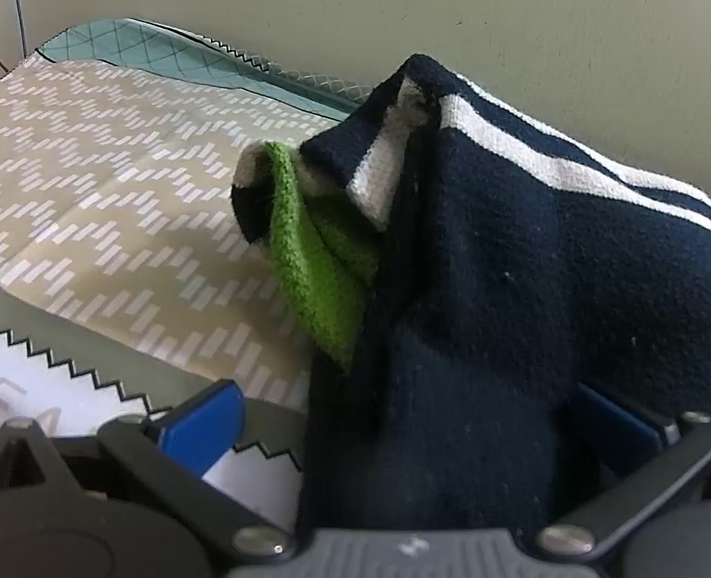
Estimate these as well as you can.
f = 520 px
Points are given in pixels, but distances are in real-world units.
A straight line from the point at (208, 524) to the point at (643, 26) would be 489 mm long.
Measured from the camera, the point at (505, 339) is 136 mm away.
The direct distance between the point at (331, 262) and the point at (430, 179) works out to 44 mm.
